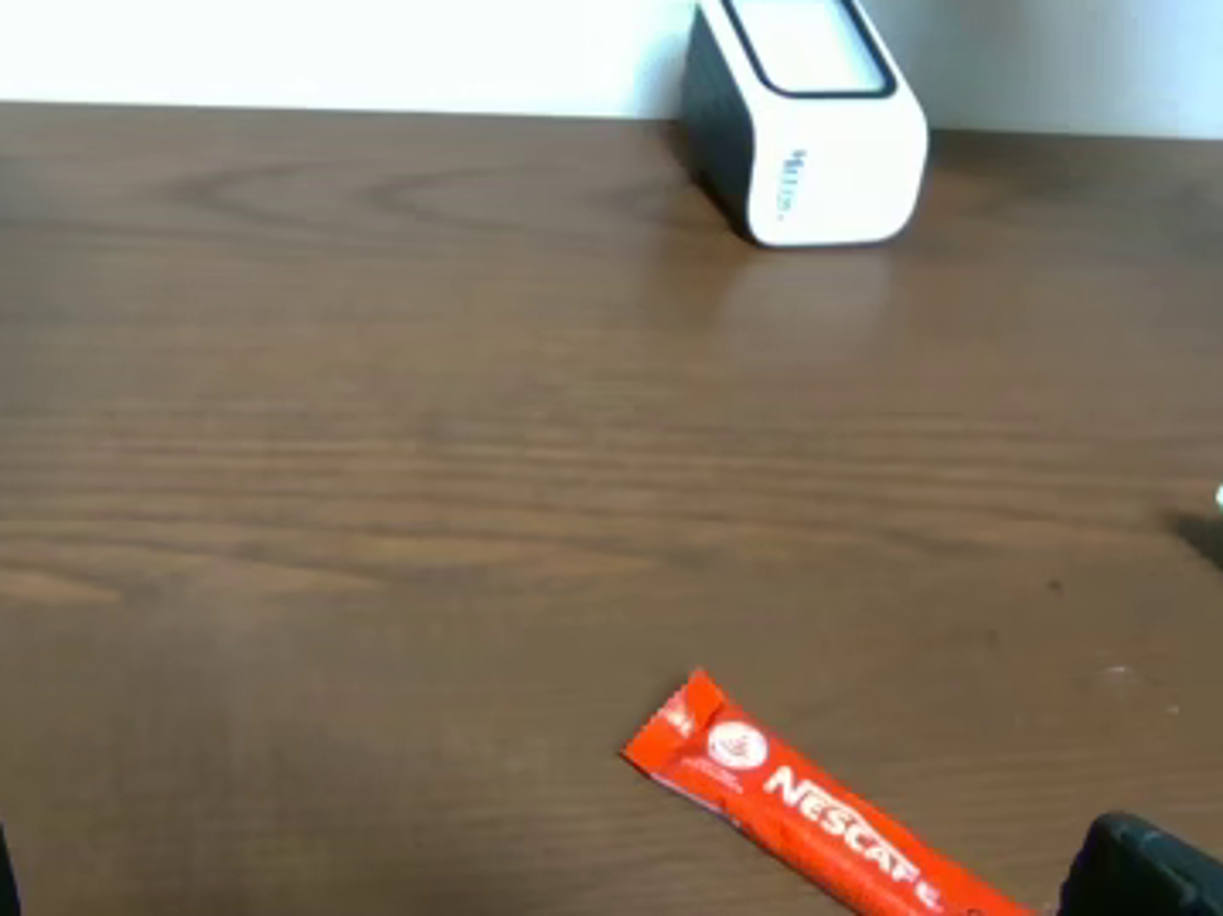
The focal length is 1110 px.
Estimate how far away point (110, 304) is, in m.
0.423
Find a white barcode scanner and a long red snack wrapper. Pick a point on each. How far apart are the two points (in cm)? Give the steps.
White barcode scanner: at (802, 107), depth ~ 48.2 cm
Long red snack wrapper: at (710, 754), depth ~ 28.0 cm
Difference in the image plane ~ 24.3 cm
Depth difference = 48.2 - 28.0 = 20.2 cm
Straight-line distance = sqrt(difference in the image plane**2 + depth difference**2) = sqrt(24.3**2 + 20.2**2) = 31.6 cm
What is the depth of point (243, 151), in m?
0.532
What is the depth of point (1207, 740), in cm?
31.4
